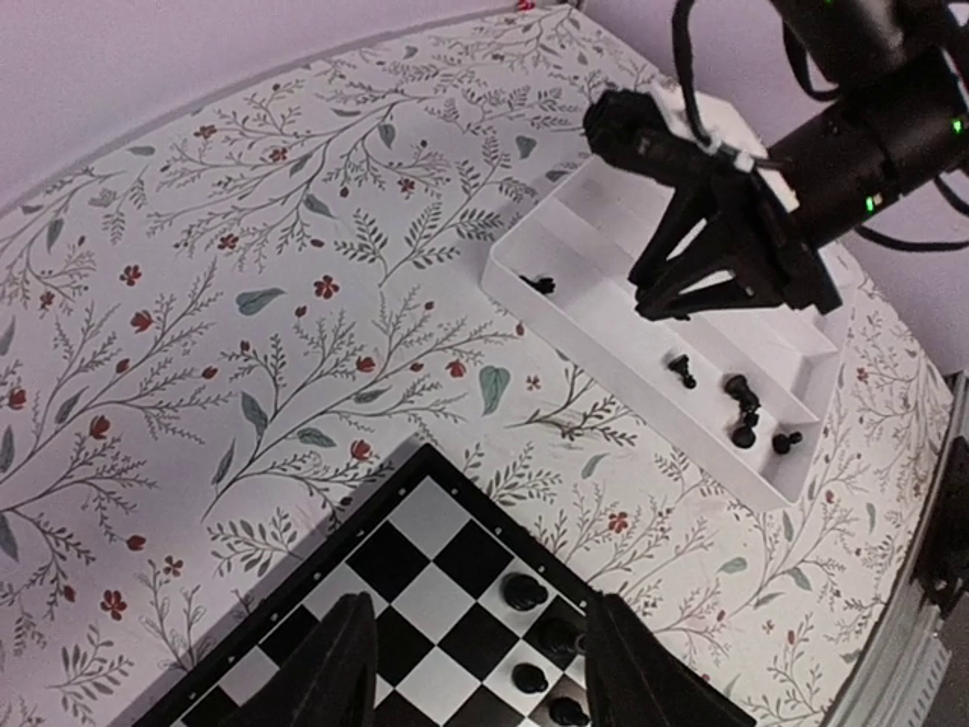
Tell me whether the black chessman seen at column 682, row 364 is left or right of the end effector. right
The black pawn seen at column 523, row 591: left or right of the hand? right
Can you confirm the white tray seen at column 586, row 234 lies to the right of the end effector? yes
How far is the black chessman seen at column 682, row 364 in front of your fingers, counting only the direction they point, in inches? 9.8 inches
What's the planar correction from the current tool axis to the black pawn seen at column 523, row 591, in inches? right 0.8 inches, down 5.1 inches
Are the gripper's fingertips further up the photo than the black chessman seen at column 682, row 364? no
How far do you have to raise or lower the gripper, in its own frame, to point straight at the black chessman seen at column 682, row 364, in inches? down 2.6 inches
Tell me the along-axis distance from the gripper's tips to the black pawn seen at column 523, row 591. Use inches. 4.3 inches
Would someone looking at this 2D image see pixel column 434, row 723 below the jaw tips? yes
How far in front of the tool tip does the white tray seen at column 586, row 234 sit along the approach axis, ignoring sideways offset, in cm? 30.2 centimeters
